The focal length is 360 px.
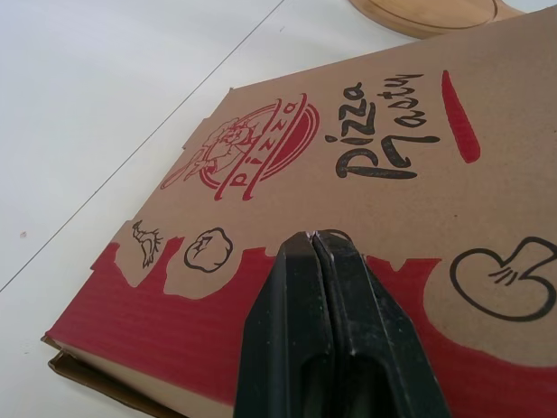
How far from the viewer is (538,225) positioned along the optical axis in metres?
0.087

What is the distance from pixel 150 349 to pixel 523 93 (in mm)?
151

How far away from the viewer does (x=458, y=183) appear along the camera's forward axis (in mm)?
104

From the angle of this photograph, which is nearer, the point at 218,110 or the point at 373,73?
the point at 373,73

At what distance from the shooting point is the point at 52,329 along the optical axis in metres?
0.145

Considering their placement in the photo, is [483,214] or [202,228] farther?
[202,228]

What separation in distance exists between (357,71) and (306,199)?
8.9cm

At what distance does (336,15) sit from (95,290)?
0.387 m

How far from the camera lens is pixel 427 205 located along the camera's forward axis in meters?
0.103

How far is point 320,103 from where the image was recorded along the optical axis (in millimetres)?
173

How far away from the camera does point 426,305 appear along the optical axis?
0.276 ft

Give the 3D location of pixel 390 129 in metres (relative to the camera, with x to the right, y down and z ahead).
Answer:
(0.043, -0.030, 0.135)

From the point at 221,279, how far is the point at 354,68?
0.427 ft

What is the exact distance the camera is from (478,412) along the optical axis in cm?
6.8

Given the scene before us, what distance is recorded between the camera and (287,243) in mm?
85

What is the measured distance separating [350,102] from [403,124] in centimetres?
3.4

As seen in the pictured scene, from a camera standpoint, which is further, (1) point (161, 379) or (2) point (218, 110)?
(2) point (218, 110)

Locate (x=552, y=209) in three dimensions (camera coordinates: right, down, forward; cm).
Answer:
(7.0, 0.0, 8.9)

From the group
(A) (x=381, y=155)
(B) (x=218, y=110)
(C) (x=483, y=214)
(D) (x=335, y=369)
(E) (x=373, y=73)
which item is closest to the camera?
(D) (x=335, y=369)

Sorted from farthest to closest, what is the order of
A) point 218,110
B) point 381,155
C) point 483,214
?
point 218,110 > point 381,155 > point 483,214

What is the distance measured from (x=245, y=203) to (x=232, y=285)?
0.038m

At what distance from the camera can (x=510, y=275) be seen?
0.082 m

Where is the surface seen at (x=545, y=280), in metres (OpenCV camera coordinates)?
(0.060, 0.016, 0.078)
